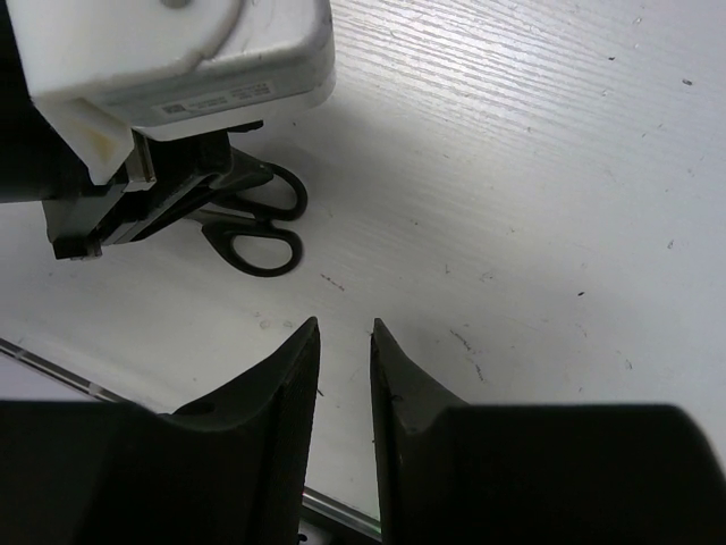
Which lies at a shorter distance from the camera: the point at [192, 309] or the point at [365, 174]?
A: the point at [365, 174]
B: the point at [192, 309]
A
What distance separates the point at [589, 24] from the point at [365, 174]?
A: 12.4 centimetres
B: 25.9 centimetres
A
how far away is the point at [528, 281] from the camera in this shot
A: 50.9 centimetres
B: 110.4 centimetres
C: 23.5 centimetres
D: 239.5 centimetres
C
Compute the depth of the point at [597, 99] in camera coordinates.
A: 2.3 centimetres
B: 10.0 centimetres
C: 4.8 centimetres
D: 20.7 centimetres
D
